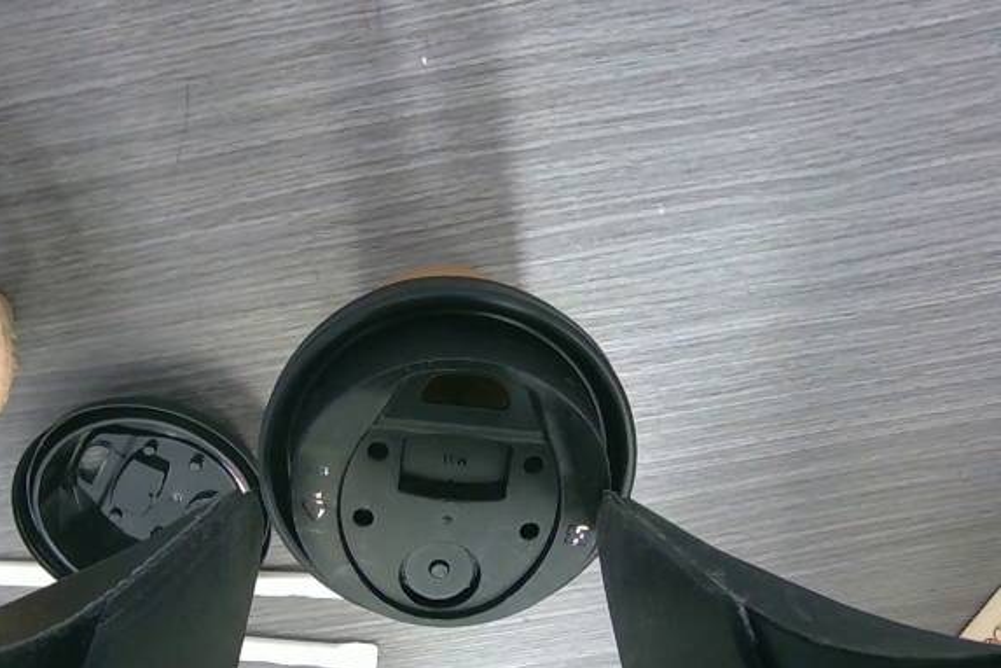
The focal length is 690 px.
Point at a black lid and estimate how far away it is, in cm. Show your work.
Position in the image: (121, 467)
Opposite edges: (16, 516), (221, 429)
Size in the image = √((221 - 16)² + (516 - 429)²) = 223 px
Actual size ≈ 8.1 cm
Distance from the camera = focal length · actual size / size in the image = 690 · 8.1 / 223 = 25.1 cm
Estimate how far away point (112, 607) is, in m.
0.084
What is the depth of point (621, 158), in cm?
22.1
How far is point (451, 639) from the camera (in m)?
0.300
